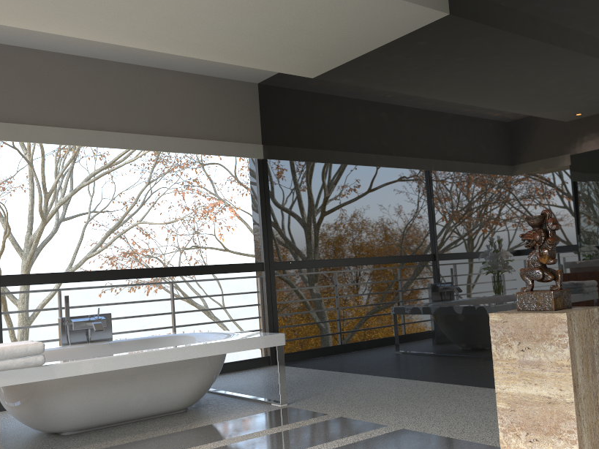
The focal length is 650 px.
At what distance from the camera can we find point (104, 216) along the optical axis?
298 inches

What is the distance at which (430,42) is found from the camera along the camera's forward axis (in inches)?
198

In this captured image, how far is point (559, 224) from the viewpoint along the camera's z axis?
7.79ft

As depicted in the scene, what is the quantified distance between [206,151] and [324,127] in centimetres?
125

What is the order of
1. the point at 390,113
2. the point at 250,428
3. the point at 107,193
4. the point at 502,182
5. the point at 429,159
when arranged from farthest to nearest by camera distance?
the point at 107,193 > the point at 390,113 > the point at 429,159 > the point at 502,182 > the point at 250,428

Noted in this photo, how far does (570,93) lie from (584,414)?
252 cm

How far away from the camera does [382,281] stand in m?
5.47

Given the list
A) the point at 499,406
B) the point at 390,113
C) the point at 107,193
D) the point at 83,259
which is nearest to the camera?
the point at 499,406

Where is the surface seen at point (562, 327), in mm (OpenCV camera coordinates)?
(908, 355, 2202)

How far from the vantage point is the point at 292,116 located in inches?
256

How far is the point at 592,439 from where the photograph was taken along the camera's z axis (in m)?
2.20

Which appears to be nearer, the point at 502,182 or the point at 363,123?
the point at 502,182

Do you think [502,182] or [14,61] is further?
[14,61]

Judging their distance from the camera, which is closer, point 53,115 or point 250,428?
point 250,428

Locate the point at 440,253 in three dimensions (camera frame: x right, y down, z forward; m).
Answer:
(1.09, 0.22, 4.95)

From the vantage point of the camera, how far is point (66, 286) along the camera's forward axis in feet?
23.2

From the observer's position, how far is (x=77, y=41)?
5.56m

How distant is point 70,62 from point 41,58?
0.80 ft

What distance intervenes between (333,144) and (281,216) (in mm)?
1057

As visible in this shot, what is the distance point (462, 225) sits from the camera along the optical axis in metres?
4.78

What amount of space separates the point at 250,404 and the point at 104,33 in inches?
115

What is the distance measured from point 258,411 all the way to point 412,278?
165 centimetres

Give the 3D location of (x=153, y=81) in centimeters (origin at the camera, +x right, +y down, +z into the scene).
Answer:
(-139, -136, 629)
